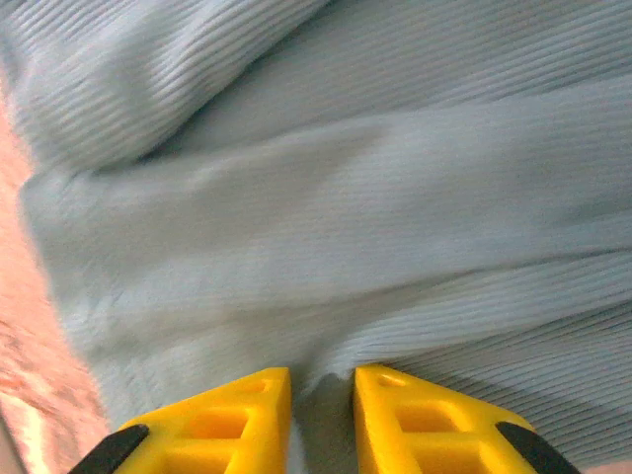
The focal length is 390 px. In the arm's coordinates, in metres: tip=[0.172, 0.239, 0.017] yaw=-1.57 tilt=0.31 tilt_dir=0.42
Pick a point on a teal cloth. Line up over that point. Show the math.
Teal cloth: at (346, 198)
Spot straight below the gripper: (321, 382)
Error right in the image ≈ 0.006 m
Error up in the image ≈ 0.045 m
Image right, in the arm's axes = (cos(yaw), sin(yaw)) = (cos(-1.57), sin(-1.57)) = (0.001, -1.000)
Image up, in the arm's axes = (-sin(yaw), cos(yaw)) = (1.000, 0.001)
Move = error right × image right + error up × image up = 0.006 × (0.001, -1.000) + 0.045 × (1.000, 0.001) = (0.045, -0.006) m
Target = tip + move = (0.172, 0.239) + (0.045, -0.006) = (0.217, 0.233) m
Distance to move = √(0.045² + (-0.006)²) = 0.045 m
Lined up to begin with (within 0.02 m)? 0.045 ≥ 0.02, so no
